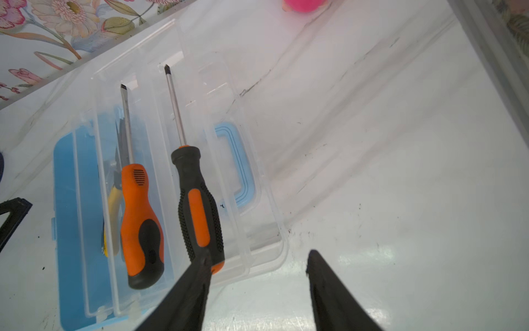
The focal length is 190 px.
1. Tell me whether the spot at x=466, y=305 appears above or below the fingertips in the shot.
below
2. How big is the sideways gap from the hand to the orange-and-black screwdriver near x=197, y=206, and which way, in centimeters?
left by 4.4
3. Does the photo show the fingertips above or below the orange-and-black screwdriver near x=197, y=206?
below
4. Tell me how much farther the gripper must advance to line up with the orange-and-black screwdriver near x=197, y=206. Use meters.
0.048
